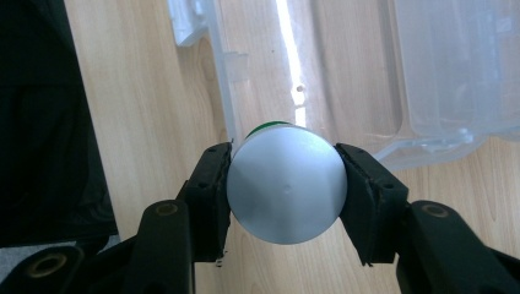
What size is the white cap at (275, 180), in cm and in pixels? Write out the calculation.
Real span ≈ 3.8 cm
Opposite edges: (233, 159), (339, 212)
Apparent span = √((339 − 233)² + (212 − 159)²) = 119 px
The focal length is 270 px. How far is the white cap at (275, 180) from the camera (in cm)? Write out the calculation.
Distance from the camera = focal length × real span / apparent span = 270 × 3.8 / 119 = 8.6 cm
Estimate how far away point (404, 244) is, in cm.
7.0
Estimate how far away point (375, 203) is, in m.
0.071
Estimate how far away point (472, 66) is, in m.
0.287
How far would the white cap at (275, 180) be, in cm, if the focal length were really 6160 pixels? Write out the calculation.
Distance from the camera = focal length × real span / apparent span = 6160 × 3.8 / 119 = 196.7 cm
